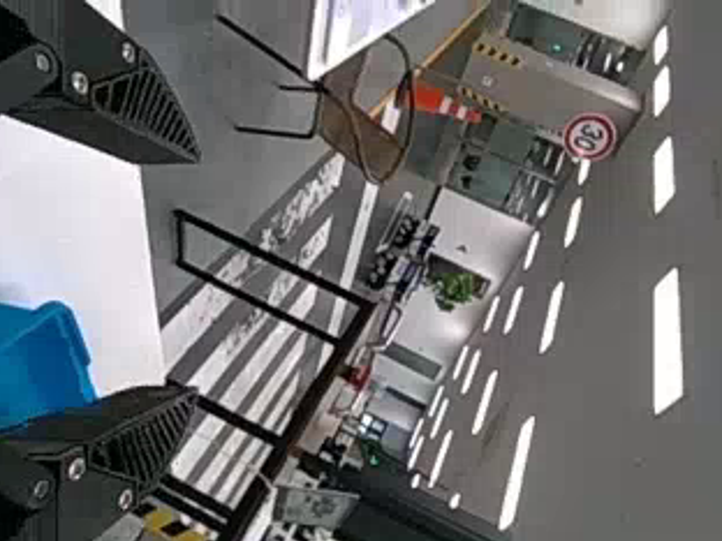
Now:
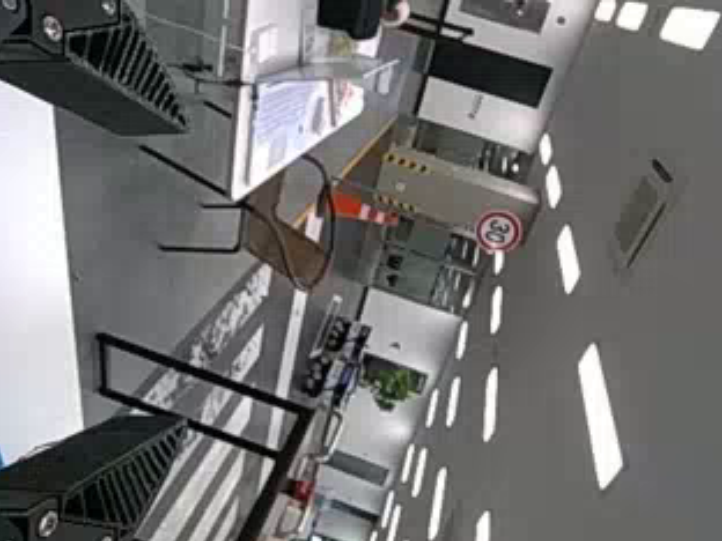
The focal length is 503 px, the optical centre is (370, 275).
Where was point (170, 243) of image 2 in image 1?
[245, 124]
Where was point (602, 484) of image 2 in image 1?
[657, 409]
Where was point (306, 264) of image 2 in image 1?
[380, 157]
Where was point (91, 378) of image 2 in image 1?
[168, 248]
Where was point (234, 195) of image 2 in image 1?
[311, 75]
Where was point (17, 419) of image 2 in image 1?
[92, 291]
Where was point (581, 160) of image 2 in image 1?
[703, 60]
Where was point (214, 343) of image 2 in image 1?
[283, 229]
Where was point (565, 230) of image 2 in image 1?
[666, 142]
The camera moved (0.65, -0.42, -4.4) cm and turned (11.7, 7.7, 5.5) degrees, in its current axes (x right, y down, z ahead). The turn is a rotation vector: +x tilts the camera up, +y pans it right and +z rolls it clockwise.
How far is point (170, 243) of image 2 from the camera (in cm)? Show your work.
Same point in image 1: (245, 124)
Lens distortion: small
With the camera's turn undone = (245, 124) rotated by (-11.7, -7.7, -5.5) degrees = (167, 243)
Disparity in x = 167 − 170 = -3 px, too small to triangulate
Depth by eye ≈ 240.2 cm
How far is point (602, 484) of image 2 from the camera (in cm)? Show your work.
Same point in image 1: (657, 409)
Lens distortion: small
With the camera's turn undone = (657, 409) rotated by (-11.7, -7.7, -5.5) degrees = (606, 487)
Disparity in x = 606 − 602 = 4 px, too small to triangulate
Depth by eye ≈ 324.6 cm
